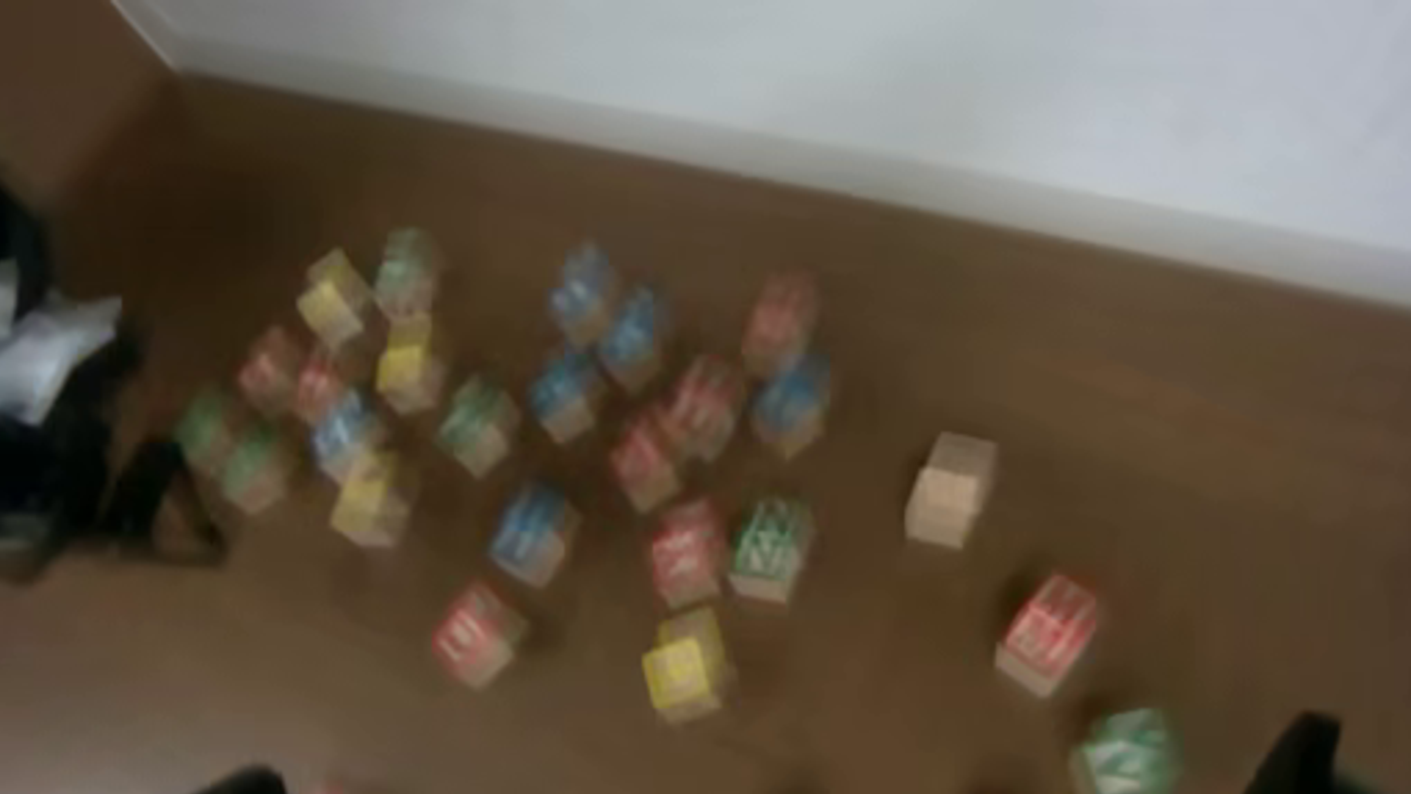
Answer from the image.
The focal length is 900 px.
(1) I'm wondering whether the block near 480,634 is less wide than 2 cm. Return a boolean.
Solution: false
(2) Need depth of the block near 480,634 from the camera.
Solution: 50.0 cm
